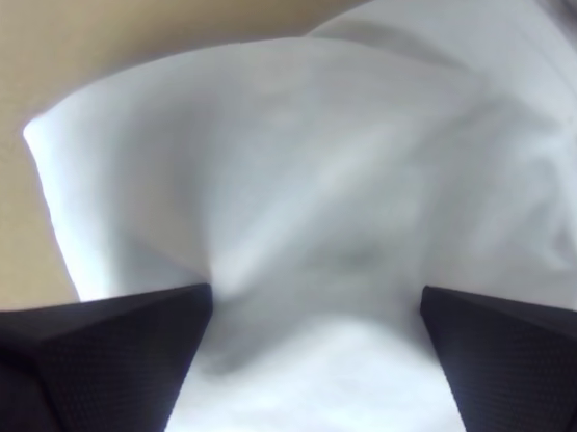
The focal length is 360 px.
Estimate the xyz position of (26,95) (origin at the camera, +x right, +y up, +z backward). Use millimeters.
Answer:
(-150, 66, -155)

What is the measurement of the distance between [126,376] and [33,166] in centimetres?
14.1

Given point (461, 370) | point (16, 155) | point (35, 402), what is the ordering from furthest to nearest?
point (16, 155), point (461, 370), point (35, 402)

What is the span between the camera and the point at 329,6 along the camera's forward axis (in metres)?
0.23

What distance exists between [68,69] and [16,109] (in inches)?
1.52

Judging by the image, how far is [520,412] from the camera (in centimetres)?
5.4

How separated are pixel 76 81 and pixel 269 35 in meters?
0.12

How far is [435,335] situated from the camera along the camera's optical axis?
0.09 m

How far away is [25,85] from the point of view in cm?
15.6

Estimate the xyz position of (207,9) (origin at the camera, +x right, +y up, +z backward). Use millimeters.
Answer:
(-55, 134, -203)

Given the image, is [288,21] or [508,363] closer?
[508,363]

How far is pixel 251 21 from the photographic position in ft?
0.69

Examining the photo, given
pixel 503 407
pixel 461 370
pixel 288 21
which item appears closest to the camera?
pixel 503 407

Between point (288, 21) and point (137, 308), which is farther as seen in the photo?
point (288, 21)

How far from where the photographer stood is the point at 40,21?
0.548 feet

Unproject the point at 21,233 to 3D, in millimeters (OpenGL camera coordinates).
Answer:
(-131, -9, -139)

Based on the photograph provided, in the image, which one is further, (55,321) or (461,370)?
(461,370)

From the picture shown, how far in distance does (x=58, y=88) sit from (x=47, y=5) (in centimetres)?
8.0

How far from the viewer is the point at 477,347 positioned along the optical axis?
0.07 meters

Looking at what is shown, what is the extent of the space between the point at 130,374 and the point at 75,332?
0.069 ft

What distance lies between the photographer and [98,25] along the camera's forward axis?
0.586ft

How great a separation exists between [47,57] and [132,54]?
0.06m

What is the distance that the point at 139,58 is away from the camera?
181 millimetres
